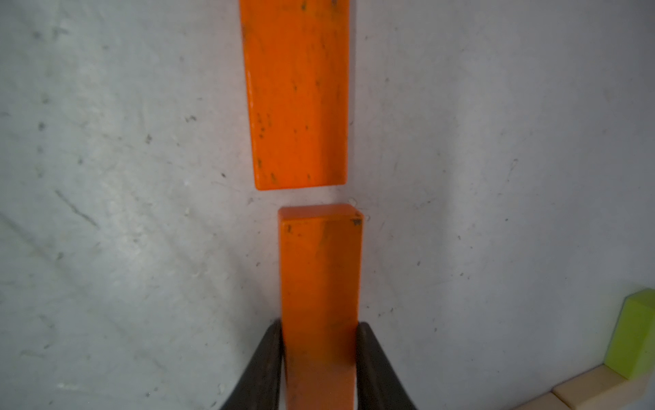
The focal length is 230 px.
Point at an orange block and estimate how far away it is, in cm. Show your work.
Location: (321, 229)
Opposite edges: (281, 306), (358, 306)
Size in pixels = 358 - 281 = 77 px
Actual size ≈ 2.6 cm
Distance from the camera = focal length · actual size / size in pixels = 230 · 2.6 / 77 = 7.8 cm
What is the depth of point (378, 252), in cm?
10.0
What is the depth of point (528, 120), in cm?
10.4
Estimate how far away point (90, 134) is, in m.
0.063
